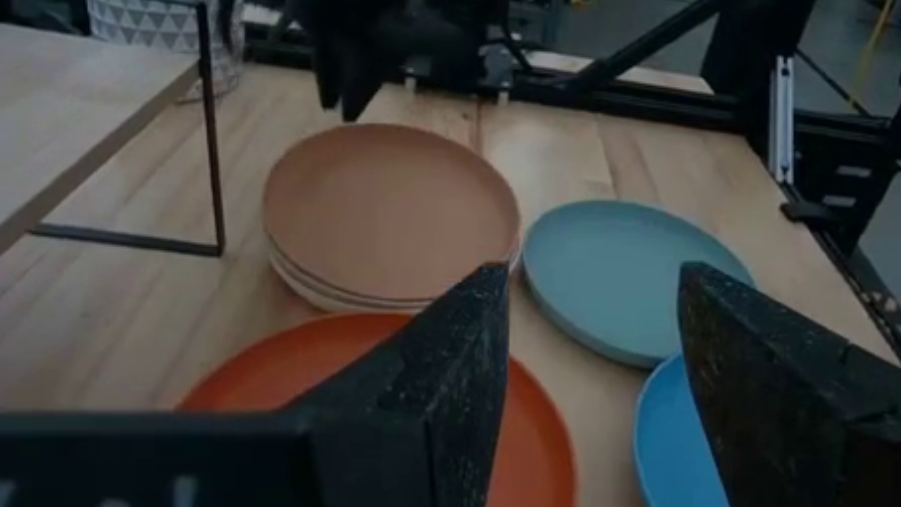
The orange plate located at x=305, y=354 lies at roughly fourteen inches from the camera.
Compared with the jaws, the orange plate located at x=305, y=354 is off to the left.
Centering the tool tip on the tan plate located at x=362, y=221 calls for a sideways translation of six inches left.
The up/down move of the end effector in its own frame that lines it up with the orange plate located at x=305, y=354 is six inches down.
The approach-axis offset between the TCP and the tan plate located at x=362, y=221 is thirteen inches.
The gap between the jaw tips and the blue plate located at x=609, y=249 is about seventeen inches.
